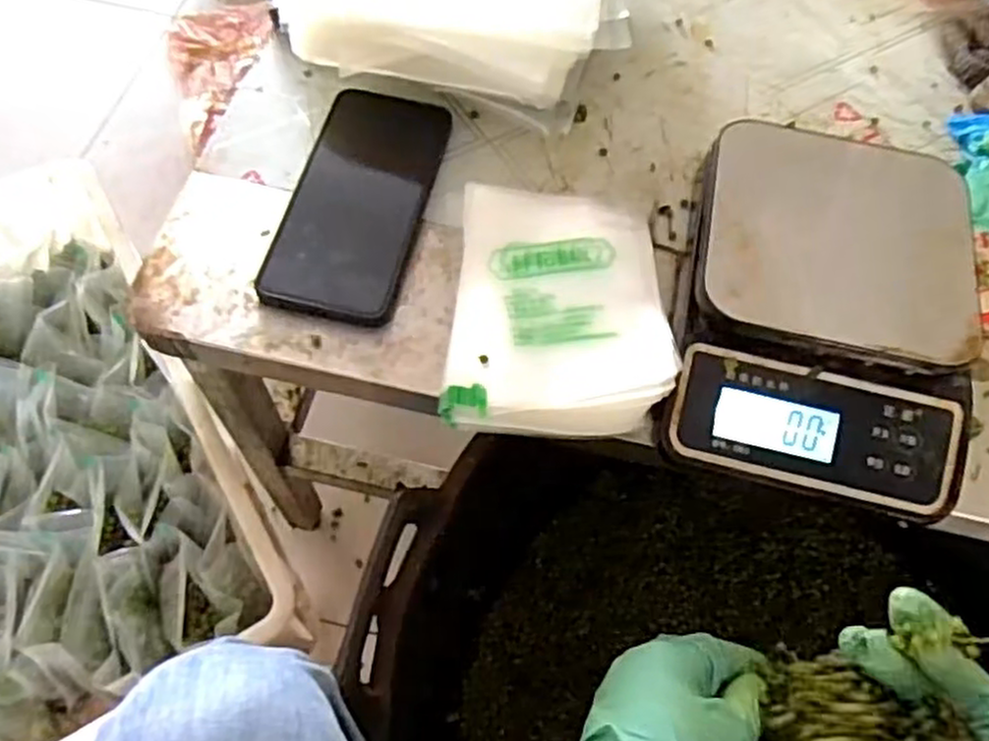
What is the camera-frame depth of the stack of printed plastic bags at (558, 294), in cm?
43.1
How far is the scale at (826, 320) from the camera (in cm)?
42.2
